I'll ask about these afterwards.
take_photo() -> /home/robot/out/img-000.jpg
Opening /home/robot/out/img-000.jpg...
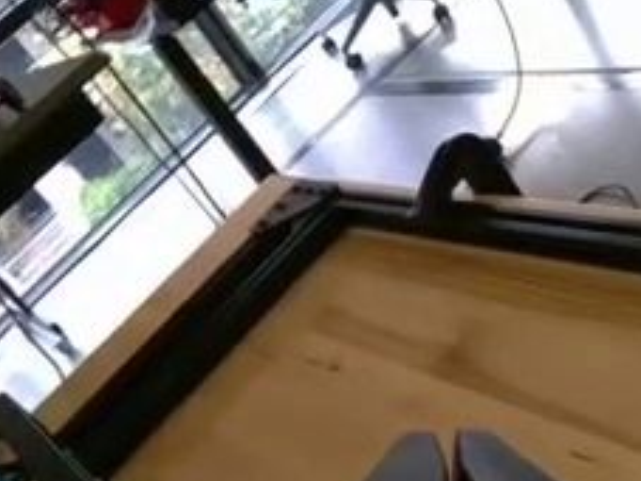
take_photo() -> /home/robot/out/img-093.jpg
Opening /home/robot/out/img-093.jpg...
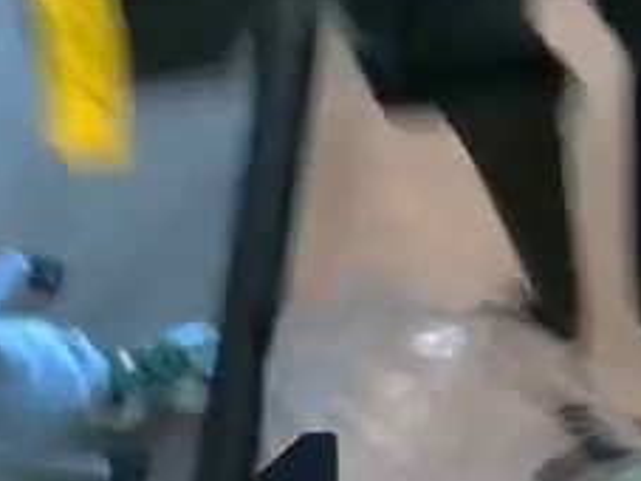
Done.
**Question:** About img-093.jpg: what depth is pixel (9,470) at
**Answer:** ~4.7ft

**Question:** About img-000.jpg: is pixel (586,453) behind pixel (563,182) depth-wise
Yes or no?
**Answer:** no

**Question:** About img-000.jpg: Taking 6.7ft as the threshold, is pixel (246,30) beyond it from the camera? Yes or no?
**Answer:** yes

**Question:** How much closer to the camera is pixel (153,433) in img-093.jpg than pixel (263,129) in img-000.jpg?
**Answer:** 6.9ft

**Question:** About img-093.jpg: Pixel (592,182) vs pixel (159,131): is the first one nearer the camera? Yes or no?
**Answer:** yes

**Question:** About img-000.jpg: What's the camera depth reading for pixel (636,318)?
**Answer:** ~1.4ft

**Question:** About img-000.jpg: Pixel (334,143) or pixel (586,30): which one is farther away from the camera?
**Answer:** pixel (334,143)

